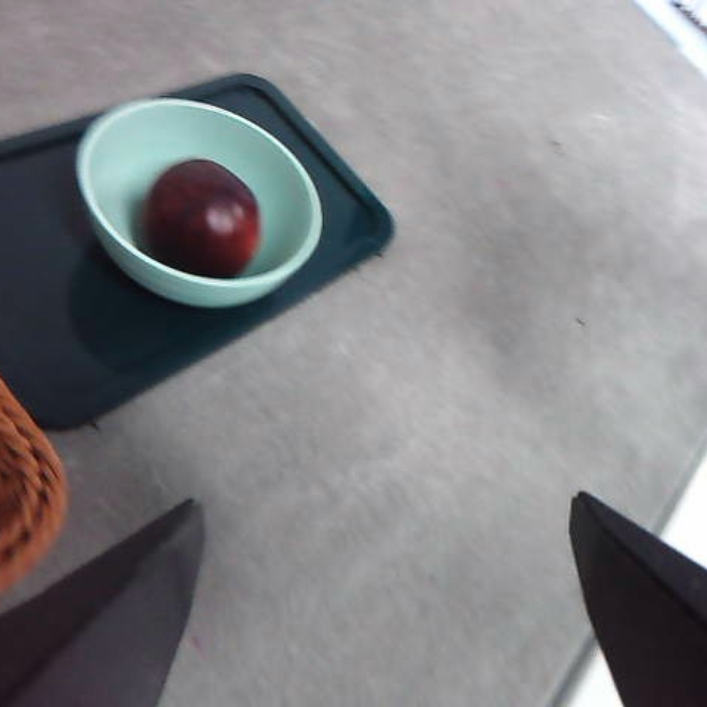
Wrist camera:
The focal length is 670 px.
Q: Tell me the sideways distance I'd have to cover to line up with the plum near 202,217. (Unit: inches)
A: 3.8 in to the left
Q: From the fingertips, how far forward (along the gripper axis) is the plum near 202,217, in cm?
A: 24.1 cm
